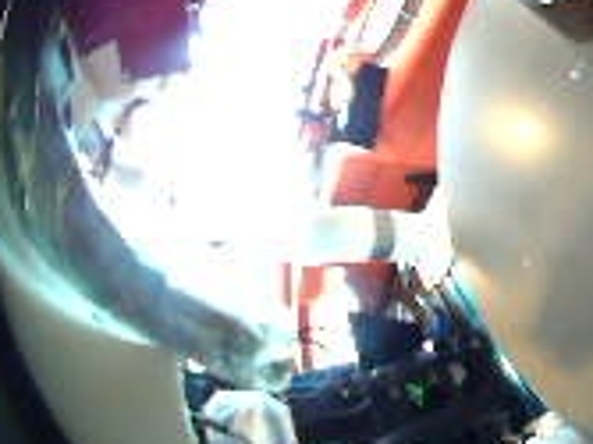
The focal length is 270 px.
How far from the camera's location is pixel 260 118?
4424mm

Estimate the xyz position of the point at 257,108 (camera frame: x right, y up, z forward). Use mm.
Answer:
(-733, 1716, 4375)

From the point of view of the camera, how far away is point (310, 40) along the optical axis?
13.469 feet

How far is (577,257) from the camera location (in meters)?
0.158

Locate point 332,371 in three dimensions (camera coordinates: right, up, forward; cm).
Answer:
(5.7, -41.8, 75.8)

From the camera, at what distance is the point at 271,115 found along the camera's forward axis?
4.432 meters

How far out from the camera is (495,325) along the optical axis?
27.6cm

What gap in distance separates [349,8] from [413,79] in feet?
9.942

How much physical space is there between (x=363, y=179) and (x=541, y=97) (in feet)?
4.699

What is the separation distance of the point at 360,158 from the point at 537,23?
52.12 inches

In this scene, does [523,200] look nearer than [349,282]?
Yes

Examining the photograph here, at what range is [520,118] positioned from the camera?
225 millimetres

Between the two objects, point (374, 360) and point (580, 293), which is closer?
point (580, 293)

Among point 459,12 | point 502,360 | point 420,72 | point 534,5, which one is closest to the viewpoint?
point 534,5

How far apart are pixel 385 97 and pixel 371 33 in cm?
144.5

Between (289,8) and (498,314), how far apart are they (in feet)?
16.583

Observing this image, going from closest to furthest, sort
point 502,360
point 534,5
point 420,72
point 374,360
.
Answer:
point 534,5 < point 502,360 < point 374,360 < point 420,72

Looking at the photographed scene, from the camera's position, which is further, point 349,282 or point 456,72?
point 349,282

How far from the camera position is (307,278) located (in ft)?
9.554

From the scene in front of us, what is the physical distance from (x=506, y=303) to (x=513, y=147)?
0.671 ft

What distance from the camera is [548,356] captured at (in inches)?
7.55

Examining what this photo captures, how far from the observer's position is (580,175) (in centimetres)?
14.9

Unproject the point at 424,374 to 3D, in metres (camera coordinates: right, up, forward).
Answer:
(0.162, -0.246, 0.370)
